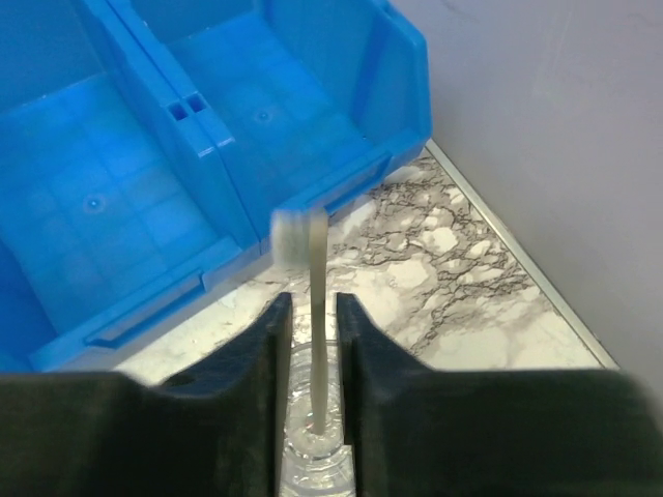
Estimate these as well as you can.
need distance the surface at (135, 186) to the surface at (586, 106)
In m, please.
about 0.332 m
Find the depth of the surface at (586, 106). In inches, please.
about 10.8 in
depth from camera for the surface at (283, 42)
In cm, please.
about 37.5 cm
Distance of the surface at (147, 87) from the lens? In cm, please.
about 21.8 cm
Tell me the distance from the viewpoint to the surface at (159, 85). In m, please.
about 0.219 m
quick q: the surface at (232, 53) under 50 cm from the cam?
yep
